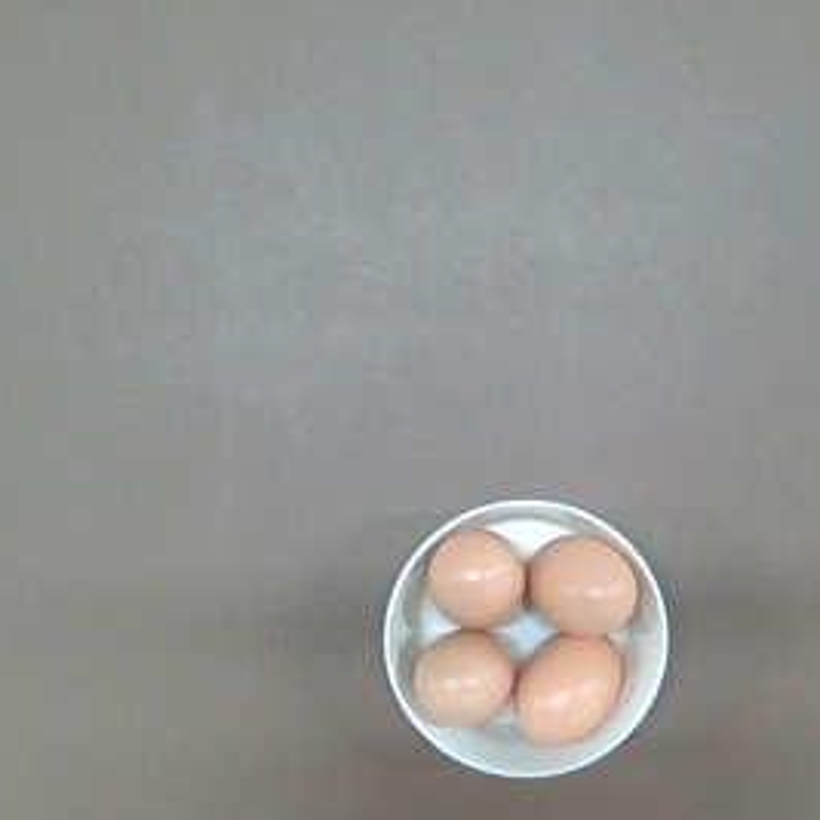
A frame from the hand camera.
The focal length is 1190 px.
Width-wise, the white bowl comes in at 12 centimeters.
The width of the top egg located at (477, 566) is 4 centimeters.
The real-world distance between the top egg located at (477, 566) and the white bowl located at (492, 747) is approximately 8 centimeters.
